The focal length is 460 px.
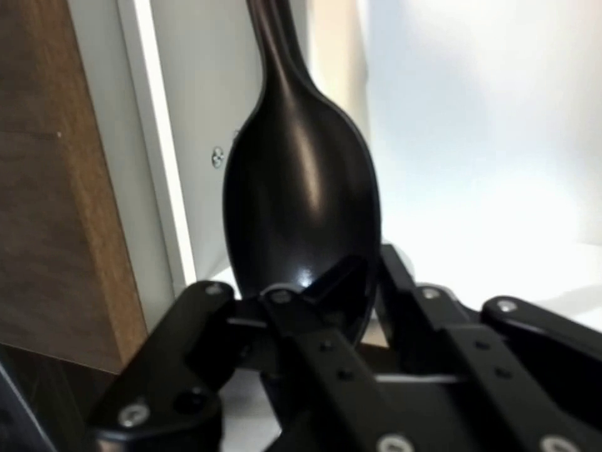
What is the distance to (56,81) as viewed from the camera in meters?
0.15

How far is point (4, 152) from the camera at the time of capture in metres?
1.32

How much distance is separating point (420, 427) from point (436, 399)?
0.041ft

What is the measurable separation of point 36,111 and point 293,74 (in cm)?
130.7

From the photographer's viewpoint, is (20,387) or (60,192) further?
(20,387)

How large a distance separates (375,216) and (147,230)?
92 mm

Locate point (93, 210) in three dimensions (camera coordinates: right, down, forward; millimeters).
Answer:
(-79, -6, 172)

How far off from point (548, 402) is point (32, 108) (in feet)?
4.63

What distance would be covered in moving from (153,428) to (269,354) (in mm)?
40

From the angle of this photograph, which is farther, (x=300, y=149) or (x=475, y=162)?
(x=475, y=162)

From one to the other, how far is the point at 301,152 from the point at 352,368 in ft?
0.28

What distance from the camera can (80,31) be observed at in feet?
0.46

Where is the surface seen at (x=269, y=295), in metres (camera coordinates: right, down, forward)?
(-0.009, 0.018, 0.122)

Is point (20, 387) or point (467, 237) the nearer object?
point (467, 237)

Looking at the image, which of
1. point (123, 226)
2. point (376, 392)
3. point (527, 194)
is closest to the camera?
point (376, 392)

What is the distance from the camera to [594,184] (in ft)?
0.72

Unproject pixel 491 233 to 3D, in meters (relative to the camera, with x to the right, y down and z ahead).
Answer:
(0.099, 0.004, 0.244)

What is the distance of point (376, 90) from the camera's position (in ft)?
0.74

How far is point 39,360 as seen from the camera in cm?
181.6

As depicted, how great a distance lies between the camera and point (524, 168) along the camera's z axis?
225mm

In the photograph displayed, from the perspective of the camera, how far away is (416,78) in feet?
0.72

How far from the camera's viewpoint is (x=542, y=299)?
0.22 metres

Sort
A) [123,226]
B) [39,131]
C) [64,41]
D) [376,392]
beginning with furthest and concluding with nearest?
[39,131] > [123,226] > [64,41] > [376,392]
